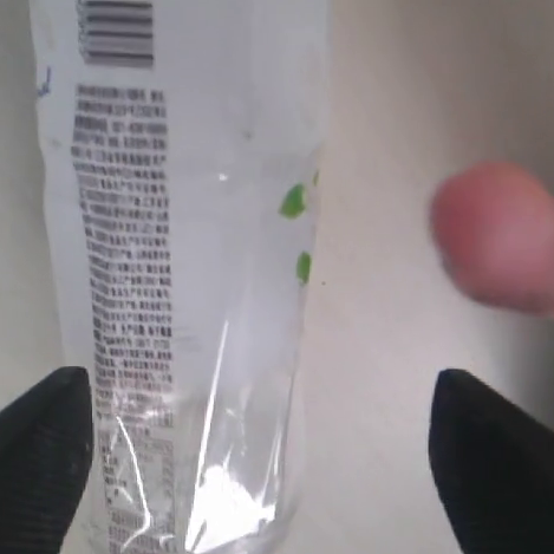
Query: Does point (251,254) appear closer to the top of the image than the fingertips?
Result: Yep.
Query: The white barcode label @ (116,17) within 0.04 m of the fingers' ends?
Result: Nope.
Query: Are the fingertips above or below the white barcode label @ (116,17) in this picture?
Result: Below.
